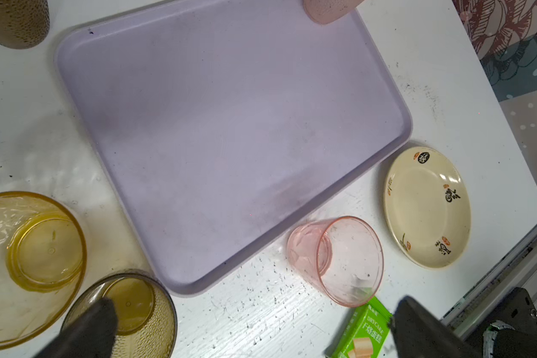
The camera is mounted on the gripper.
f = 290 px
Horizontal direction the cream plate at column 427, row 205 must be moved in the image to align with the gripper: left.
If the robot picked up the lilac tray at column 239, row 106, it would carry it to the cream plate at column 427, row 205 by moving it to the right in the frame.
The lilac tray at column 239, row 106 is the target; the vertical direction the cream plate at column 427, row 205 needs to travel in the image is up.
